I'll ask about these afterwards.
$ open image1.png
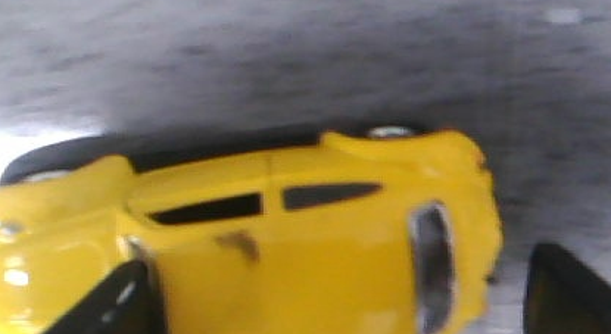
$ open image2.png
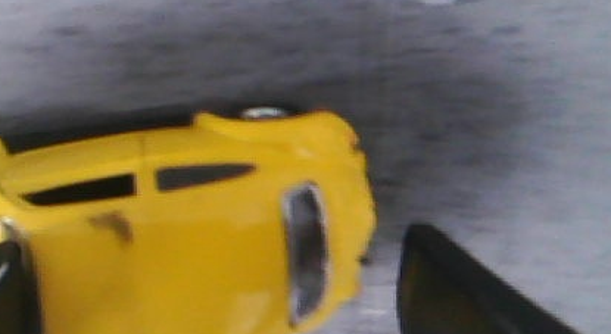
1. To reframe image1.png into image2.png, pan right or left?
right
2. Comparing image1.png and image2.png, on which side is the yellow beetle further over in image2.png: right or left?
left
